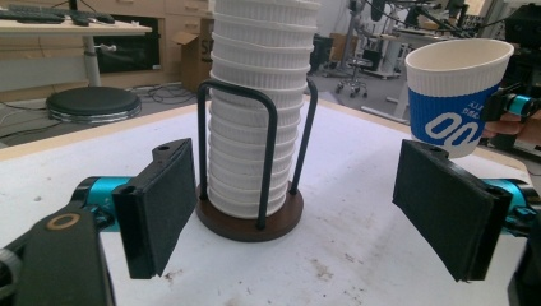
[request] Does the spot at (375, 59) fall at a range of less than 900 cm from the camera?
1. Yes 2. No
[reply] 1
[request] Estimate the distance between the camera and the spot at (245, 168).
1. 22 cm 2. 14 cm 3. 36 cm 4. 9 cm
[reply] 1
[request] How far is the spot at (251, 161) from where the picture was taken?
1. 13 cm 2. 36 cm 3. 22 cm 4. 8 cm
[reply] 3
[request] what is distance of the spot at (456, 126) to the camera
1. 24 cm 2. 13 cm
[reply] 1
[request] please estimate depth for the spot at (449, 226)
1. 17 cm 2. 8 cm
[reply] 2
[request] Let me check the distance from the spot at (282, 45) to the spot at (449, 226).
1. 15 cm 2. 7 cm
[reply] 1
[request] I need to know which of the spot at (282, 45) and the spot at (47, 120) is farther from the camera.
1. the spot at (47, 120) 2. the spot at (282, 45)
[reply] 1
